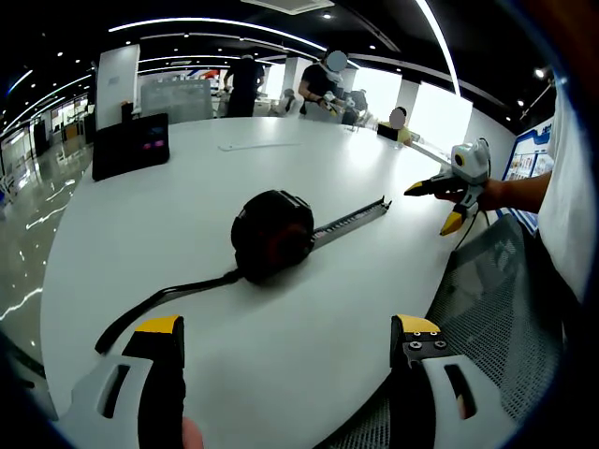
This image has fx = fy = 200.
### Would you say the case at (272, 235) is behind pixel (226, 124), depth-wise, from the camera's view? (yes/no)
no

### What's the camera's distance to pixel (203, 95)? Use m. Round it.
0.98 m

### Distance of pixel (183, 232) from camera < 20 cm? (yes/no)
no

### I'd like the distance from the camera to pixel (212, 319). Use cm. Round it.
16 cm

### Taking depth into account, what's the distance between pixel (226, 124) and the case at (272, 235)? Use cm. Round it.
91 cm

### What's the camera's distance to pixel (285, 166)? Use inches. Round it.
19 in

